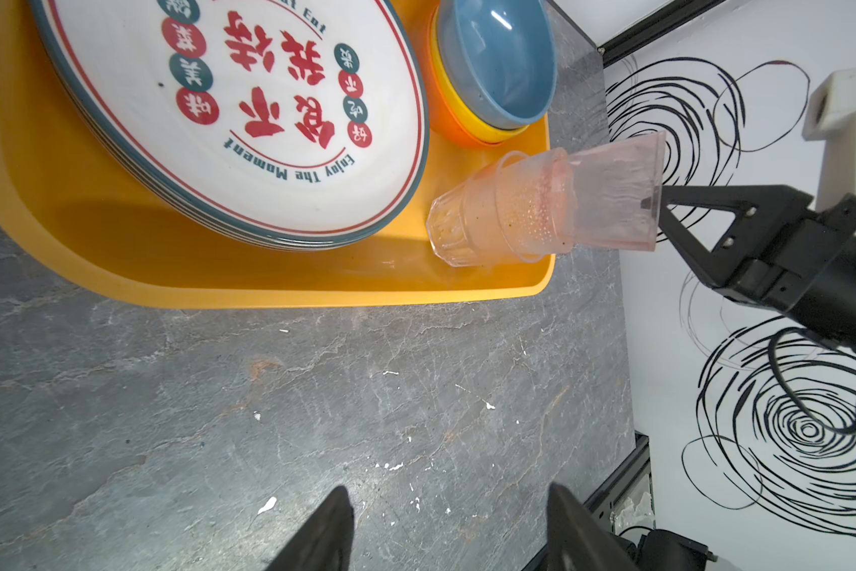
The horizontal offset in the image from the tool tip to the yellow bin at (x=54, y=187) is 18.1 centimetres left.
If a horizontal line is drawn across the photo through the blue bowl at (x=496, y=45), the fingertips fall below it.
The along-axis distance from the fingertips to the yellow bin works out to 10.3 centimetres.
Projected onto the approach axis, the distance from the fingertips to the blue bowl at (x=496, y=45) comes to 29.6 centimetres.
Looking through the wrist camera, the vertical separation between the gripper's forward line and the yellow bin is 6.4 centimetres up.
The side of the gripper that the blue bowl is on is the right.
